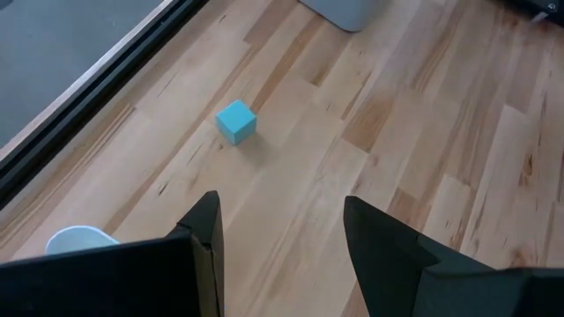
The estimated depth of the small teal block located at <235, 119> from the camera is 11.2 in.
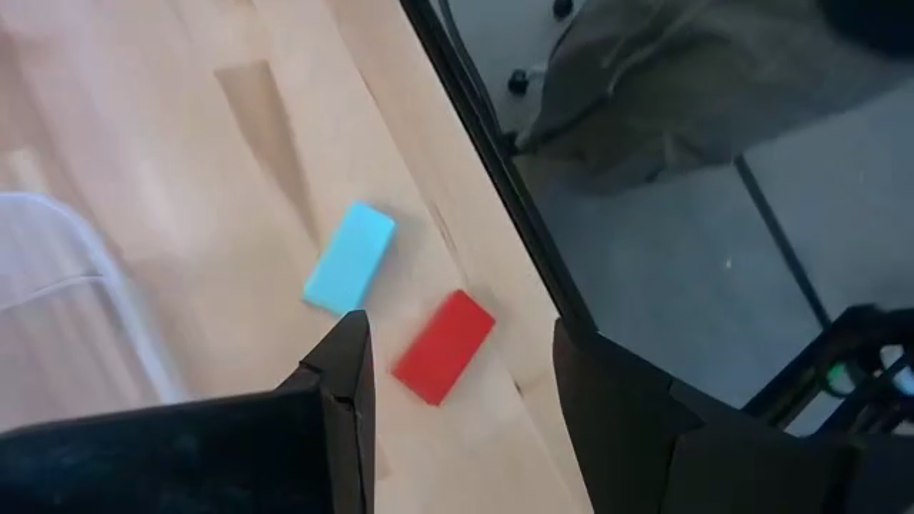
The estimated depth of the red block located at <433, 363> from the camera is 10.2 in.
